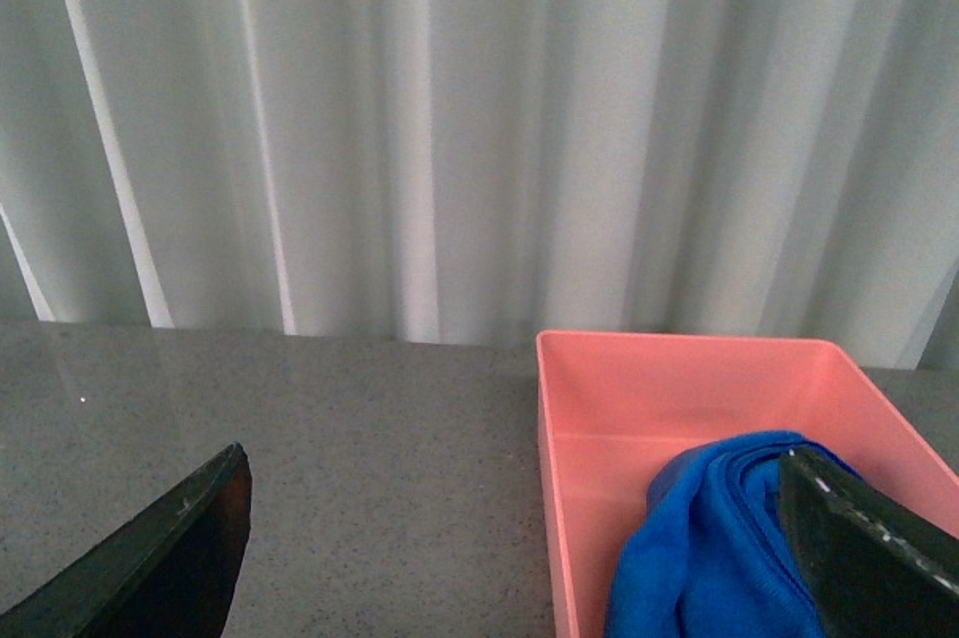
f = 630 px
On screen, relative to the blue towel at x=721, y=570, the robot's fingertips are higher.
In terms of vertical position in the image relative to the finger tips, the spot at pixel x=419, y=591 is further down.
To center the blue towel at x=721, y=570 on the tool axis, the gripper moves 15.4 centimetres right and 25.0 centimetres down.
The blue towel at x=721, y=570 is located 34.3 centimetres from the end effector's fingertips.
